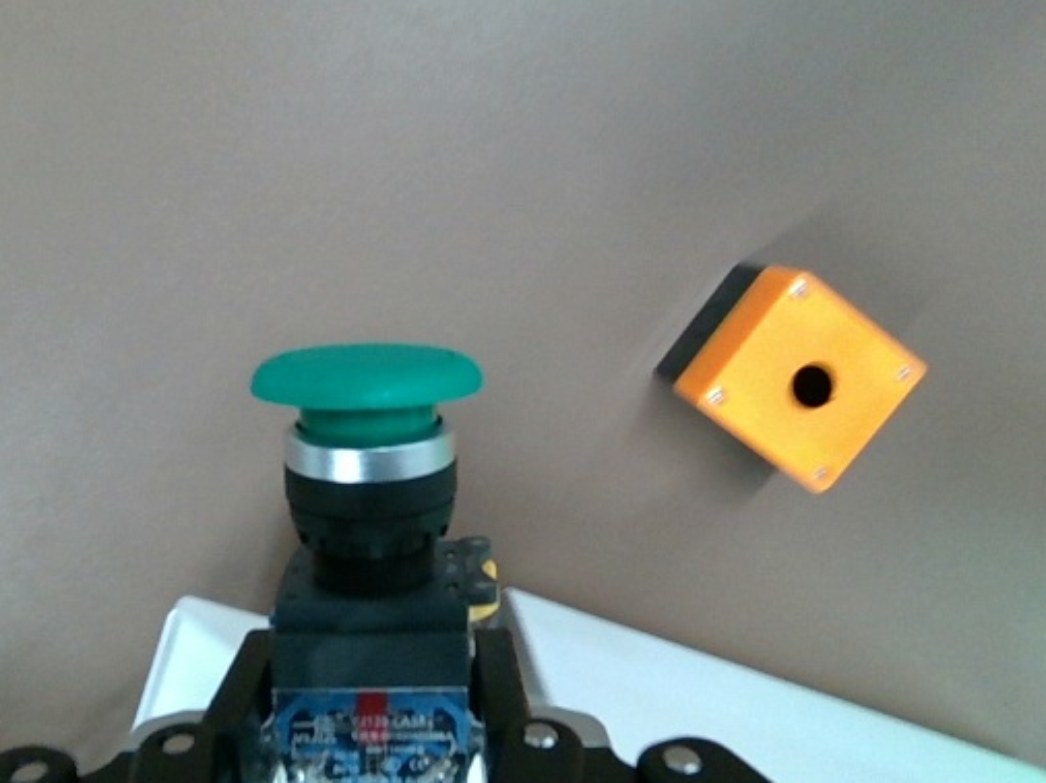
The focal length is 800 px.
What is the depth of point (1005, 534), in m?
0.45
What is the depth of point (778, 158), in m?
0.39
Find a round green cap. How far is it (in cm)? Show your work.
Position in the image: (368, 395)
Edges: (255, 395), (468, 395)
Span in pixels = 468 - 255 = 213 px
True span ~ 3.7 cm
Depth = focal length * true span / span in pixels = 800 * 3.7 / 213 = 13.9 cm
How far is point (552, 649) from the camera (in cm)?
37.6
